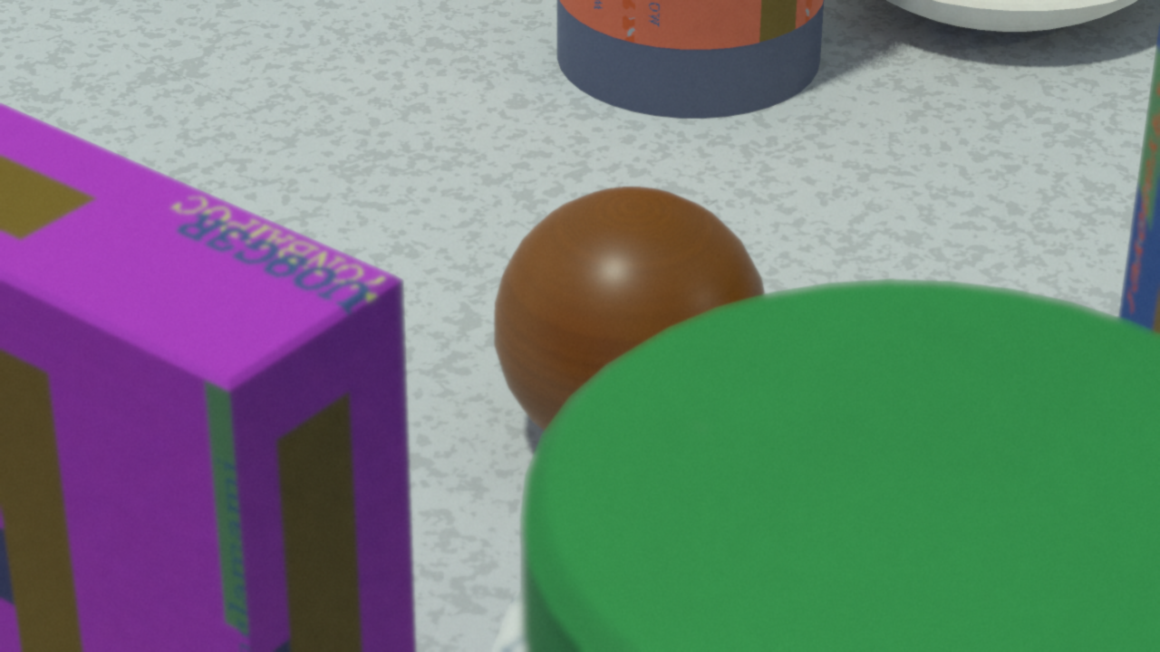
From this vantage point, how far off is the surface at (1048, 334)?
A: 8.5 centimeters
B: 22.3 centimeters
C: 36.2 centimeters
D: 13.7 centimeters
B
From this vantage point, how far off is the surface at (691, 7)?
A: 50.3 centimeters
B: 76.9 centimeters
A
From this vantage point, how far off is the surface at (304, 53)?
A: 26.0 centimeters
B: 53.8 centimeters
B
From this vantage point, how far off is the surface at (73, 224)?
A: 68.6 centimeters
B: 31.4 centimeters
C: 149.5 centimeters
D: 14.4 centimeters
B
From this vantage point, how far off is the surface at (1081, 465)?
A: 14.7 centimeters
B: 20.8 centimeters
B
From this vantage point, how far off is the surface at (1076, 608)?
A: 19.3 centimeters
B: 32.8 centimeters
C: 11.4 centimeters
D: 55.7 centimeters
A
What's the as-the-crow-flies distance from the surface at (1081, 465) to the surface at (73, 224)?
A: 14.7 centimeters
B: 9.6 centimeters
A
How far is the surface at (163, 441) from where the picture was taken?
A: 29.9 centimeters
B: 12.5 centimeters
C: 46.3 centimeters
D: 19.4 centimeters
A
